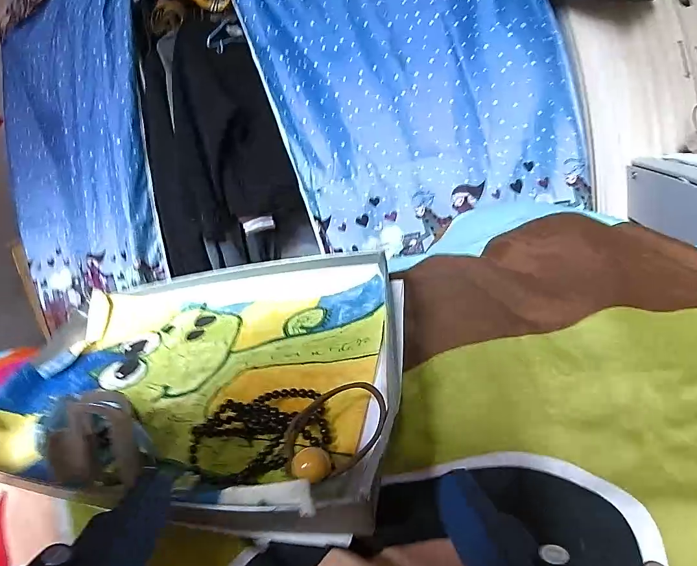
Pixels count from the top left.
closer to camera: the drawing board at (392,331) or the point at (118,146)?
drawing board at (392,331)
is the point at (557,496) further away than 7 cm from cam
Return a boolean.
true
